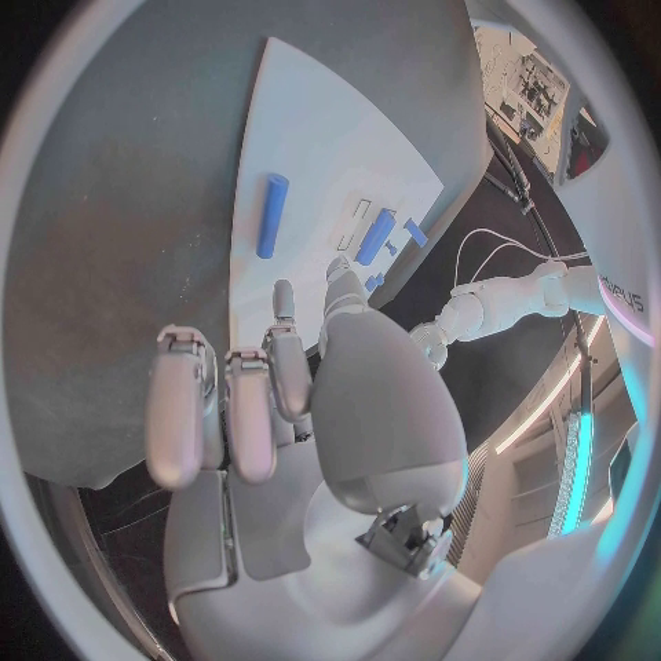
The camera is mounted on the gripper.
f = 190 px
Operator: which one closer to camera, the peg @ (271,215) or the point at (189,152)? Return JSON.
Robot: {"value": "point at (189,152)"}
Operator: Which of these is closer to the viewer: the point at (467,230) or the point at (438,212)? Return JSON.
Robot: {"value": "point at (438,212)"}
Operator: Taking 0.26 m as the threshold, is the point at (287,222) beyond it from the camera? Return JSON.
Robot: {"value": false}
